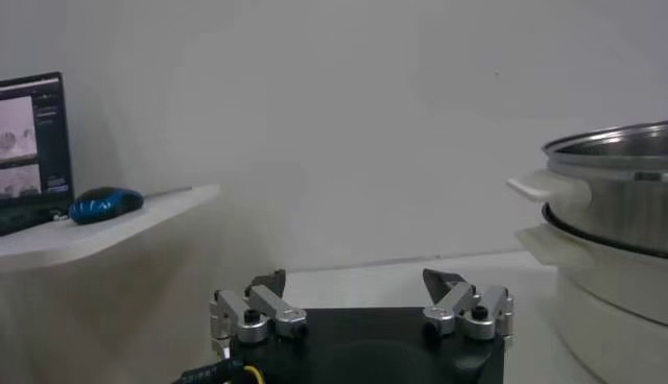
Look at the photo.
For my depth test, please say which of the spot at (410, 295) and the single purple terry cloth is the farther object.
No single purple terry cloth in view.
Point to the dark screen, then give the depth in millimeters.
(31, 141), 634 mm
